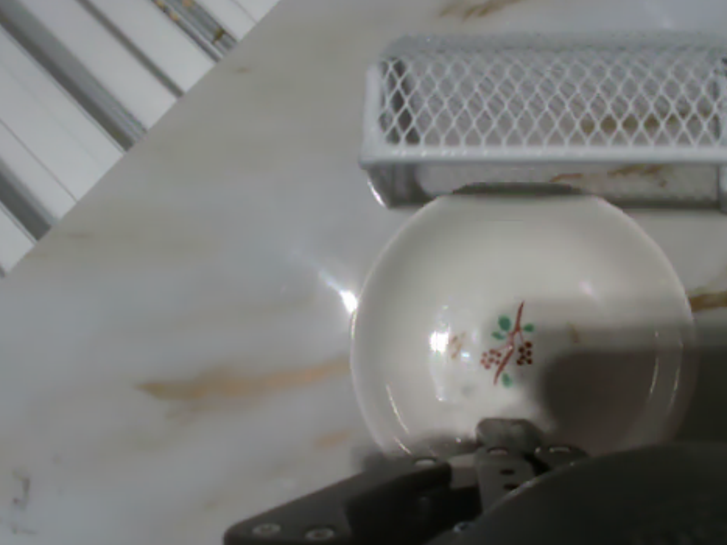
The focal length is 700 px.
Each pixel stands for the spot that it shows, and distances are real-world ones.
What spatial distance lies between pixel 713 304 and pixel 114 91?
0.217m

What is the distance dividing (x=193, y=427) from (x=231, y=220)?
7.1 cm

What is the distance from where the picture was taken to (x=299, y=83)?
0.246 m

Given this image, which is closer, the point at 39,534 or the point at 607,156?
the point at 607,156

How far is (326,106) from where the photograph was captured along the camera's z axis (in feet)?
0.801

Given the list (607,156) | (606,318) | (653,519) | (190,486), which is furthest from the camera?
(190,486)

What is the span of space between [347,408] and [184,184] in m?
0.096

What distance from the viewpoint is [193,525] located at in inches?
9.26

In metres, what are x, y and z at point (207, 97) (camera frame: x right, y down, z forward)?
(-0.054, -0.061, 0.249)

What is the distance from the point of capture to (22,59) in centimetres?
26.1

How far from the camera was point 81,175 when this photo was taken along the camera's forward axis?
0.832 ft

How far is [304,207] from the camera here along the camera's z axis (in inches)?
9.52

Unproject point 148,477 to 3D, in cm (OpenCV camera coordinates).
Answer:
(-7.2, 6.9, 23.9)

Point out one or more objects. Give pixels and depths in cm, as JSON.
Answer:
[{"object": "plate", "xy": [522, 330], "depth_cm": 21.7}]

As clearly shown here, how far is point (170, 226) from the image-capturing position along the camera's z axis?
9.70 inches

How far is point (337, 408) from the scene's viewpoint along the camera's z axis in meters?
0.233

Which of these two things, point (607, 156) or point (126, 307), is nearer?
point (607, 156)

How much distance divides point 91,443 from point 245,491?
56mm
